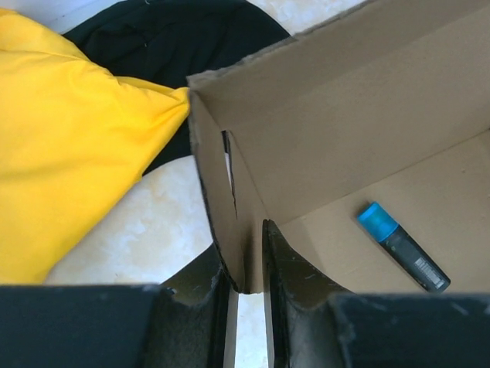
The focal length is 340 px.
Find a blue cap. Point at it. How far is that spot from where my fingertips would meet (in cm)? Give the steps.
Where the fingertips would meet: at (251, 229), depth: about 14.9 cm
Blue cap: at (379, 223), depth: about 32.2 cm
Ahead = object depth - fingertip depth = 32.2 - 14.9 = 17.3 cm
Right of the fingertips: about 12.4 cm
Down from the fingertips: about 1.8 cm
Total distance = sqrt(ahead^2 + right^2 + down^2) = sqrt(17.3^2 + 12.4^2 + 1.8^2) = 21.4 cm
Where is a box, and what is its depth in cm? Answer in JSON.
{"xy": [381, 111], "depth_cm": 17.0}
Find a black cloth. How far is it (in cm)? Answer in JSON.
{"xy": [158, 40], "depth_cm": 35.8}
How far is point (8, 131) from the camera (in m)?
0.327
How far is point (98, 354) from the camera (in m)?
0.030
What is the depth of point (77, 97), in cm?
32.8
